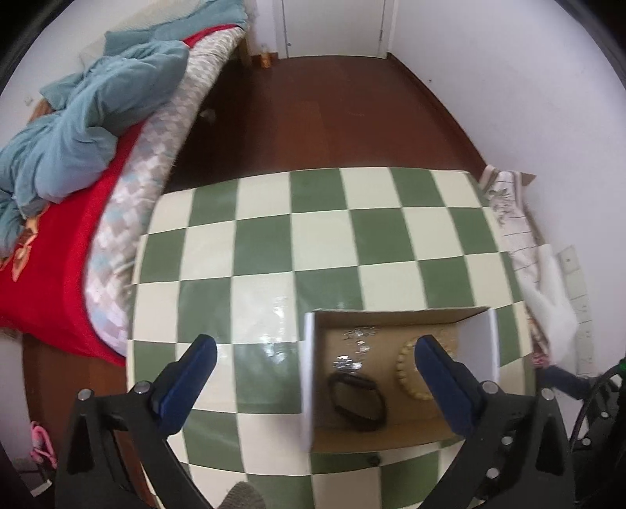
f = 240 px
Distance from camera to the point at 270,429: does it exceed 50 centimetres? Reply YES or NO. NO.
Is the point at 507,305 nearer the camera than the point at 182,177, or is it the reverse? The point at 507,305.
please estimate depth for the point at 417,314 20.4 centimetres.
Distance of the point at 507,305 relative to the point at 220,232? 41.6 centimetres.
Can you measure the point at 270,429 to the point at 290,419? 2.6 centimetres.
What is the depth separation between the point at 290,419 and the point at 220,232, the farther of the two? 8.5 centimetres.
